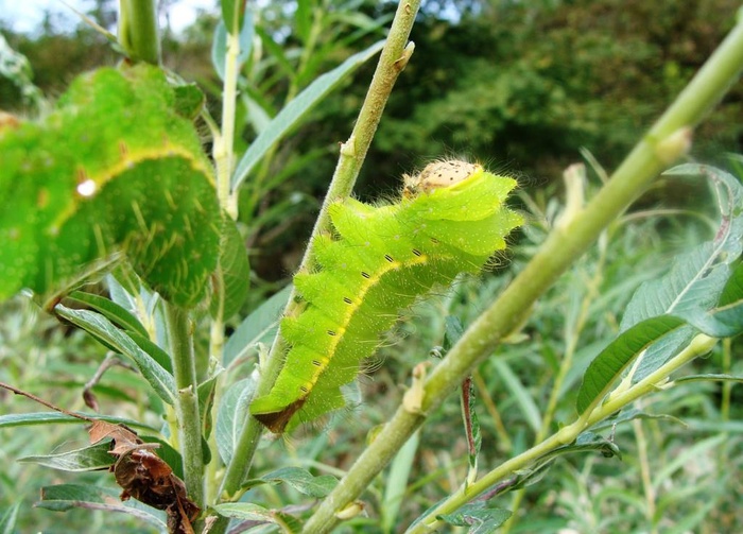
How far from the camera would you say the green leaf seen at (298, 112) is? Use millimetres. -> About 278 mm from the camera.
